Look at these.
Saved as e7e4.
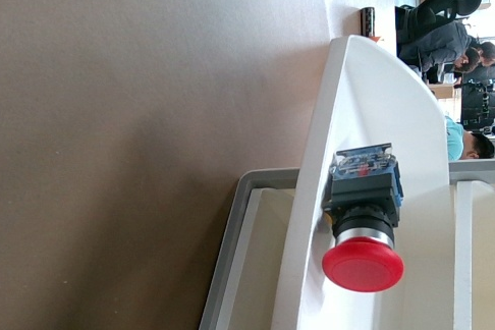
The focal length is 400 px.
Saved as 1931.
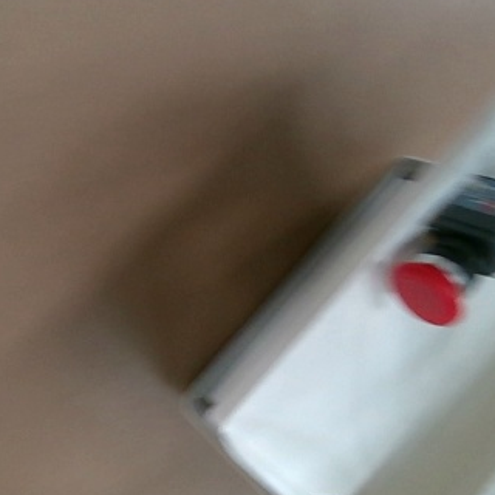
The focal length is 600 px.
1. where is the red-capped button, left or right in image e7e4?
right
